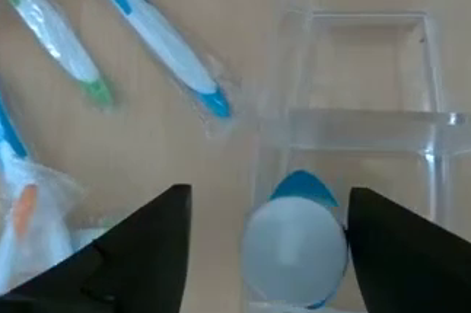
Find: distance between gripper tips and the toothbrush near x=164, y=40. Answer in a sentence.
Right now, the toothbrush near x=164, y=40 is 0.115 m from the gripper tips.
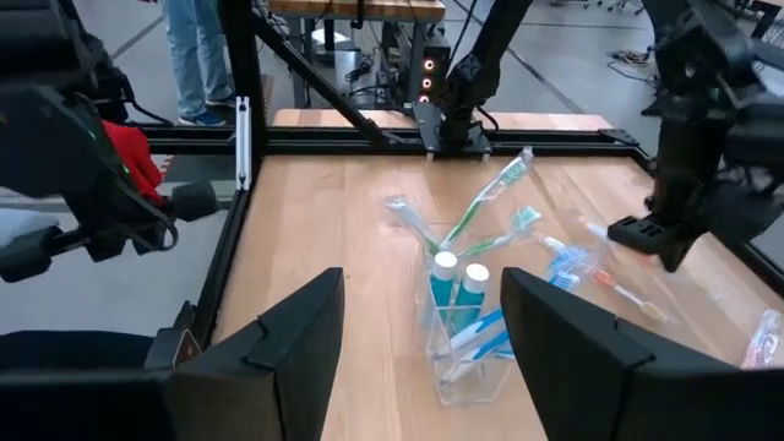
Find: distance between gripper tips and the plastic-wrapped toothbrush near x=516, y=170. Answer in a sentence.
Right now, the plastic-wrapped toothbrush near x=516, y=170 is 0.336 m from the gripper tips.
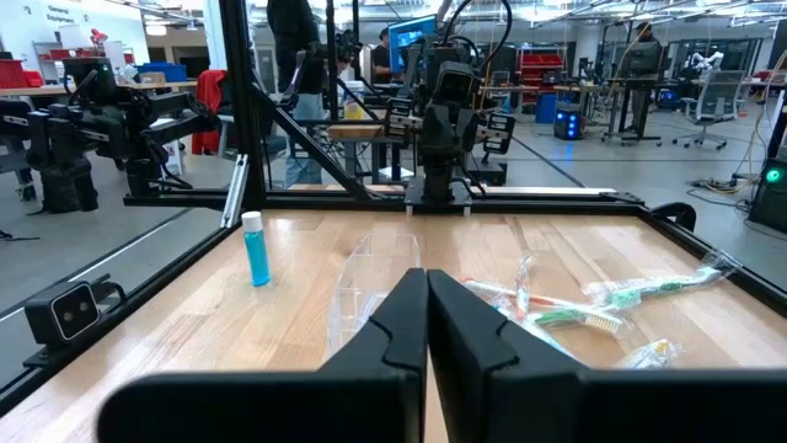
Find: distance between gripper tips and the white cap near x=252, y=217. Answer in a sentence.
Right now, the white cap near x=252, y=217 is 0.406 m from the gripper tips.
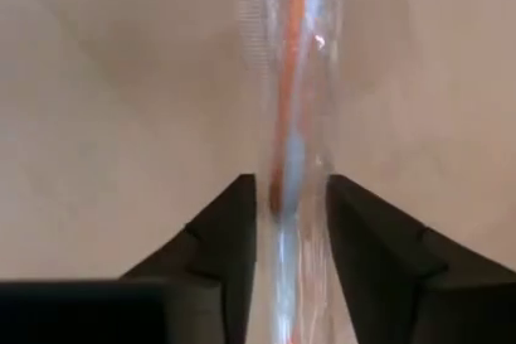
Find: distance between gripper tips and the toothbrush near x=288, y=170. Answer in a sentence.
Right now, the toothbrush near x=288, y=170 is 0.036 m from the gripper tips.
